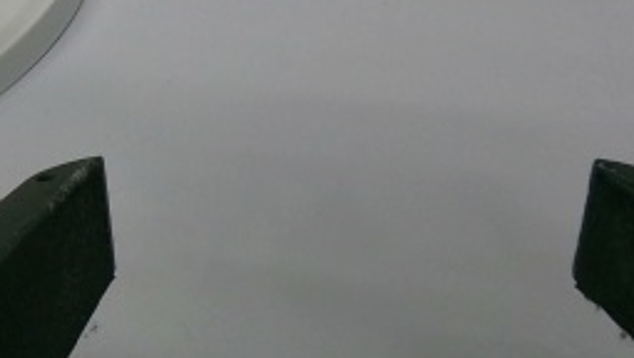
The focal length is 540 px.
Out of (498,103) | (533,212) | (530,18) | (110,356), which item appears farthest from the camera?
(530,18)

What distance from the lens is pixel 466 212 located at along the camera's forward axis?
0.483 ft

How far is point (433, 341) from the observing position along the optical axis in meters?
0.127

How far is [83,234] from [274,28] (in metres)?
0.126

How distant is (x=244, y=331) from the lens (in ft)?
0.418

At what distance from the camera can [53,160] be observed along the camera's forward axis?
155 millimetres

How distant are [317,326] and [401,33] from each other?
0.109 metres

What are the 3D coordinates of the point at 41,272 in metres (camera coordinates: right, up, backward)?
(-0.037, -0.012, -0.071)

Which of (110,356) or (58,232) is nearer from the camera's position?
(58,232)

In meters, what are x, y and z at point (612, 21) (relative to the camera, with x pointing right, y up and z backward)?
(0.106, 0.057, -0.195)

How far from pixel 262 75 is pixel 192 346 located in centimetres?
8.9

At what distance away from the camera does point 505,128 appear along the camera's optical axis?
0.165m

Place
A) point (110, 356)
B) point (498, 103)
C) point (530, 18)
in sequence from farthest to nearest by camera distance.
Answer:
point (530, 18), point (498, 103), point (110, 356)

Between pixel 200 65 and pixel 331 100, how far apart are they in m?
0.047

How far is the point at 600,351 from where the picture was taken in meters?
0.127

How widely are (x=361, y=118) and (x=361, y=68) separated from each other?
0.073ft

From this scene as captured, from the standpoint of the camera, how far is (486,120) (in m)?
0.166

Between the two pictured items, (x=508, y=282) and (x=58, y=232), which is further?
(x=508, y=282)

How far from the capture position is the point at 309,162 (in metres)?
0.156

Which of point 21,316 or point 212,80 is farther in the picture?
point 212,80

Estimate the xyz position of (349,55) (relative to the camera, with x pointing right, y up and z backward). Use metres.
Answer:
(0.011, 0.042, -0.182)

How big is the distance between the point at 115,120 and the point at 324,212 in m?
0.072

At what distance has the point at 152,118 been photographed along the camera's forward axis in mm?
164
